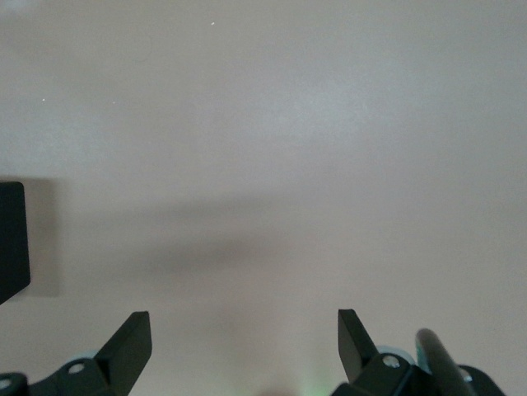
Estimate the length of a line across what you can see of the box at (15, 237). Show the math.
True size: about 22.5 cm
Opposite edges: (15, 181), (15, 294)
Apparent size = 294 - 181 = 113 px
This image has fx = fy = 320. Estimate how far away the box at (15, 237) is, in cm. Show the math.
Depth = focal length * true size / apparent size = 320 * 22.5 / 113 = 63.7 cm
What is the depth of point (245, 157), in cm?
62.4
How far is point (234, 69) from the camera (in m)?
0.599
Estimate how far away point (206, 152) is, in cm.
62.5
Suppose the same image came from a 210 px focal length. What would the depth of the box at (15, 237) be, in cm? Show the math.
Depth = focal length * true size / apparent size = 210 * 22.5 / 113 = 41.8 cm
